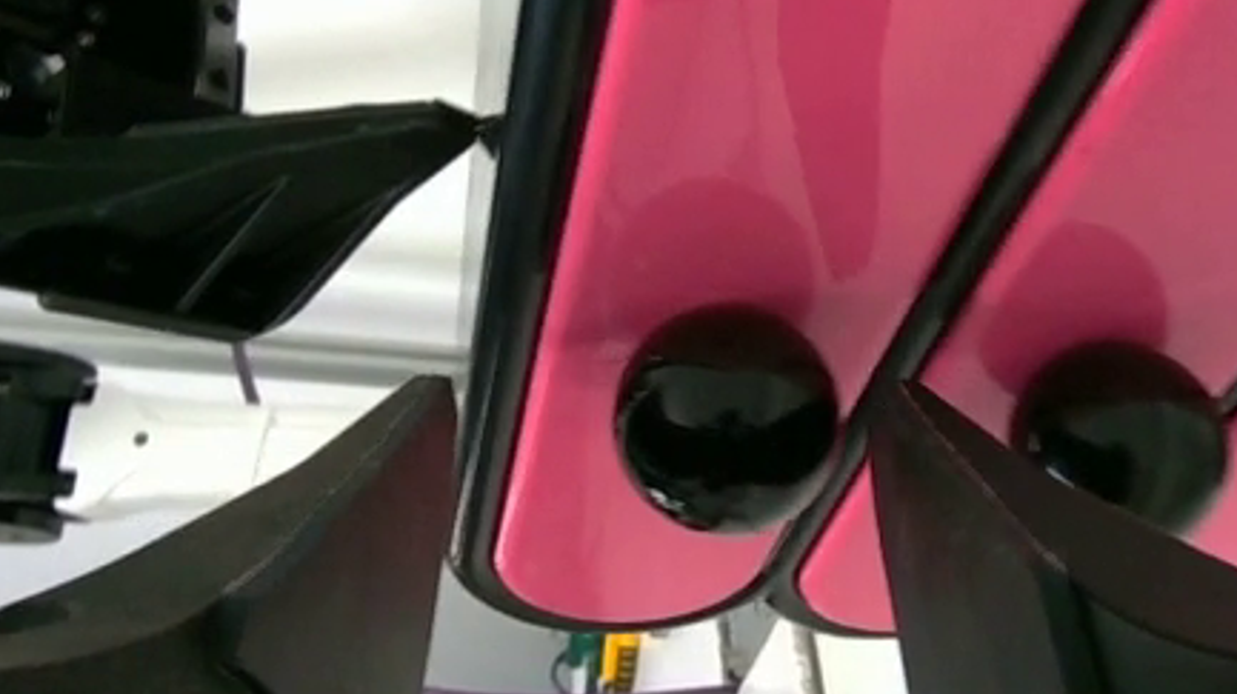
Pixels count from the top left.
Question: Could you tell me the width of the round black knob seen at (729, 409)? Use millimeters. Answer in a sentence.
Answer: From the image, the width of the round black knob seen at (729, 409) is estimated at 28 millimetres.

